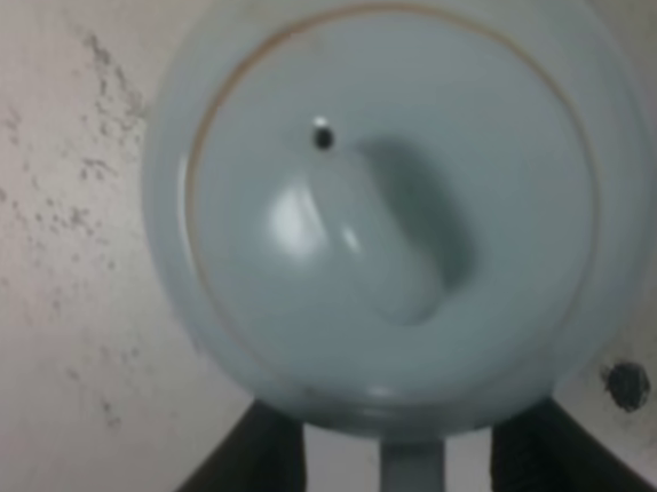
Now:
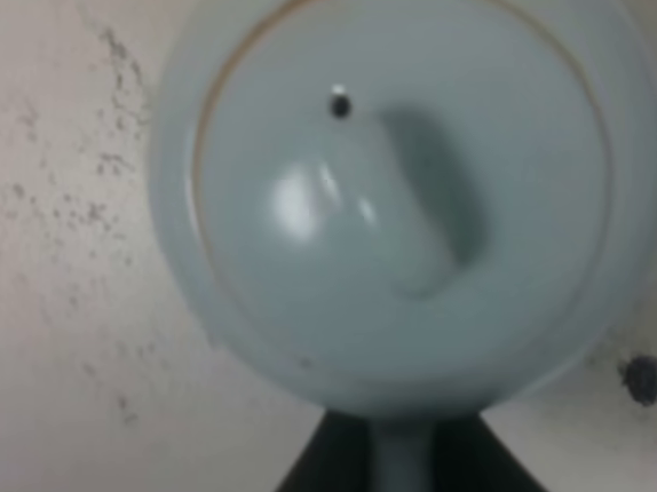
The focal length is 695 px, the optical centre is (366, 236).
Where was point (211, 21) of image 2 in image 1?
[194, 25]
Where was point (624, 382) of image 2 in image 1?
[606, 388]
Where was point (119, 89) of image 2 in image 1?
[103, 95]
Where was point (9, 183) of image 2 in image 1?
out of view
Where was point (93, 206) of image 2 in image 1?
[76, 211]
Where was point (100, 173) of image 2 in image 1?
[83, 178]
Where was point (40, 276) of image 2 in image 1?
[23, 280]
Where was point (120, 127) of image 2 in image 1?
[104, 132]
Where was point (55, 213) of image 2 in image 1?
[38, 217]
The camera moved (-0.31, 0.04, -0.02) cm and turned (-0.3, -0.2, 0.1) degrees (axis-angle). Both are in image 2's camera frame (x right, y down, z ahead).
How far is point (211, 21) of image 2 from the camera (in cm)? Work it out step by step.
In image 1: (194, 25)
Lens distortion: small
Corrected for the turn = (194, 25) rotated by (0.3, 0.2, -0.1) degrees = (196, 22)
Shift in x = 196 - 211 = -15 px
Pixels from centre = 196 - 366 = -170 px
Depth = (focal length · move right - pixels from centre · move ahead) / shift = (695 · (-0.31) - (-170) · (-0.02)) / (-15) = (-215.45 - 3.4) / (-15) = -218.85 / (-15) = 14.6 cm
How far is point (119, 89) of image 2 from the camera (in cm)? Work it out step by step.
In image 1: (103, 95)
Lens distortion: small
Corrected for the turn = (103, 95) rotated by (0.3, 0.2, -0.1) degrees = (105, 92)
Shift in x = 105 - 119 = -14 px
Pixels from centre = 105 - 366 = -261 px
Depth = (focal length · move right - pixels from centre · move ahead) / shift = (695 · (-0.31) - (-261) · (-0.02)) / (-14) = (-215.45 - 5.22) / (-14) = -220.67 / (-14) = 15.8 cm
